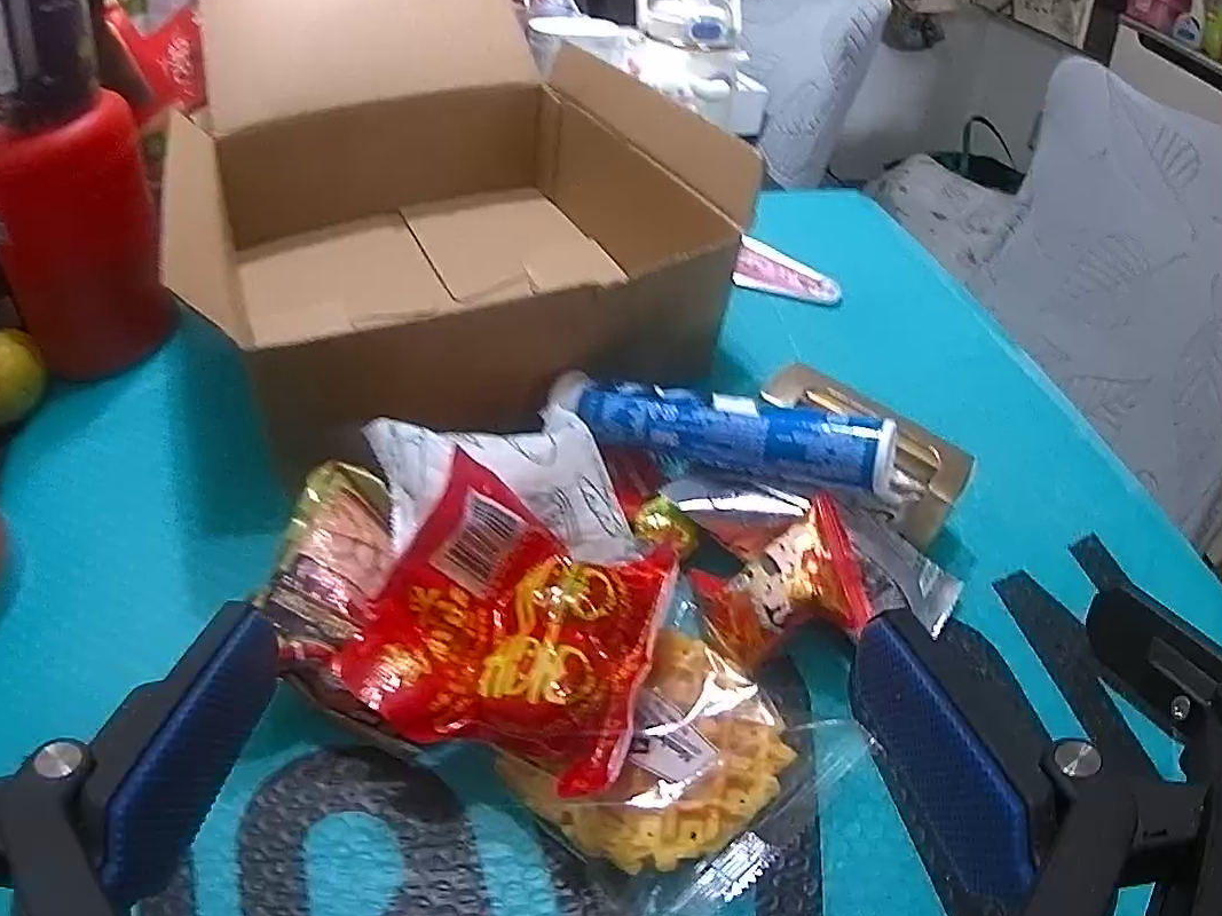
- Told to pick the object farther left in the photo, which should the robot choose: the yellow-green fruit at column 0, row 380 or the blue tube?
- The yellow-green fruit
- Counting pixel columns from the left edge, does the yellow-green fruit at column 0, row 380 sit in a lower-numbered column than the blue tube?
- Yes
